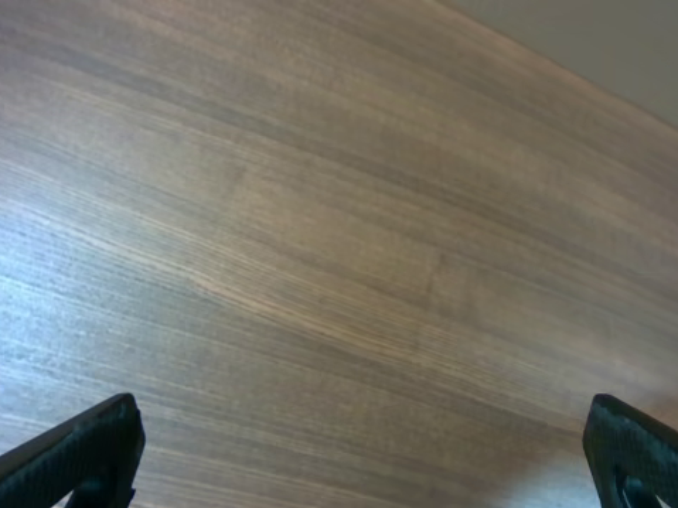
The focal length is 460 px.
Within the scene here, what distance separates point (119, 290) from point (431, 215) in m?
0.234

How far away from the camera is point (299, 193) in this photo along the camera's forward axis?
1.152 feet

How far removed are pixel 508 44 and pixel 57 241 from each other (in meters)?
0.458

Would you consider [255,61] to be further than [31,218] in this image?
Yes

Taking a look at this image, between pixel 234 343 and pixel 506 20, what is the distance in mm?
424

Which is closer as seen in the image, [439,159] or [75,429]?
[75,429]

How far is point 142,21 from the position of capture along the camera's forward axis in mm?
371

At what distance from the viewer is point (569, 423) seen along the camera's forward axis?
34.1 centimetres

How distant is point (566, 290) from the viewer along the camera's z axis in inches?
15.19

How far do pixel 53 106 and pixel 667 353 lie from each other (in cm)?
53.0

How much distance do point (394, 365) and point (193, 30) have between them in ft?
1.018

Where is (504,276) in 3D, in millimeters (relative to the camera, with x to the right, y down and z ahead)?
(138, 19, 373)

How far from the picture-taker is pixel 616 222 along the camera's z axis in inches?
16.98

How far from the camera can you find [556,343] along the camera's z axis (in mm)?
364

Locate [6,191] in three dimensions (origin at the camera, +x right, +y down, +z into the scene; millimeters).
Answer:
(-207, -39, 297)

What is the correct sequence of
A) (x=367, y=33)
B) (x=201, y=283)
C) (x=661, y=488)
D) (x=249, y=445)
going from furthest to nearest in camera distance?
(x=367, y=33) → (x=201, y=283) → (x=249, y=445) → (x=661, y=488)

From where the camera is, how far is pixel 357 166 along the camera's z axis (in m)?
0.374

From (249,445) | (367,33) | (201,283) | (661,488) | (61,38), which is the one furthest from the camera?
(367,33)

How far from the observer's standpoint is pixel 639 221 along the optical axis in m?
0.441

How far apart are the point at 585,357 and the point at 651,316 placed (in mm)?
94

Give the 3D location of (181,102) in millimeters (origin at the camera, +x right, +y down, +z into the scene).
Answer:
(-118, -114, 353)

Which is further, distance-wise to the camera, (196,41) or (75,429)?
(196,41)

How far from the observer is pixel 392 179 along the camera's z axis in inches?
14.91
